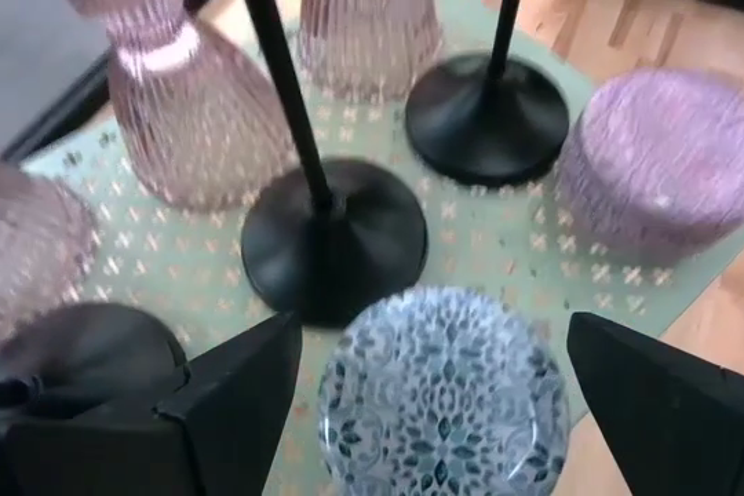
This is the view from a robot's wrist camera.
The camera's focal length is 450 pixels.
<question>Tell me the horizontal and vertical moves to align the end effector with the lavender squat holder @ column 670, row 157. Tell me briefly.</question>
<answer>Slide 75 mm right and 36 mm up.</answer>
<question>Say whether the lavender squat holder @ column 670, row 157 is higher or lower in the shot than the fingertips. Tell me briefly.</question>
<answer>In the shot, the lavender squat holder @ column 670, row 157 appears higher than the fingertips.</answer>
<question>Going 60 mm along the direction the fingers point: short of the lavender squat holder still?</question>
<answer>No.</answer>
